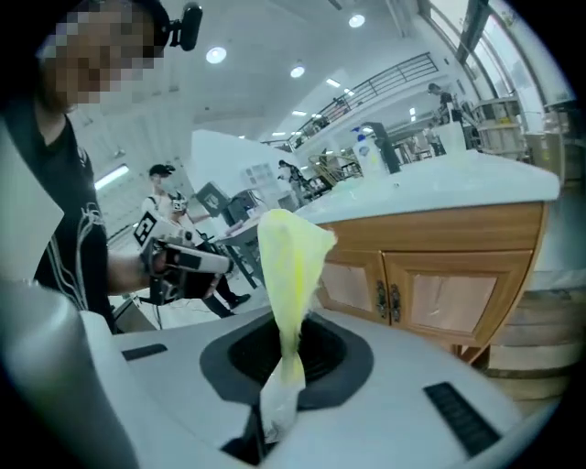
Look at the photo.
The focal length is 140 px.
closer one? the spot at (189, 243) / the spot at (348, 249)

I'd say the spot at (189, 243).

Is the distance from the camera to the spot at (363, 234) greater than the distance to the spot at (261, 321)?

yes

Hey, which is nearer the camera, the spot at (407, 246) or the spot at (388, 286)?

That would be the spot at (407, 246).

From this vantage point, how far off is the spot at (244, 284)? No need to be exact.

It's 188 centimeters away.

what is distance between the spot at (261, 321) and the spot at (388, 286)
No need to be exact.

31 centimeters or so.

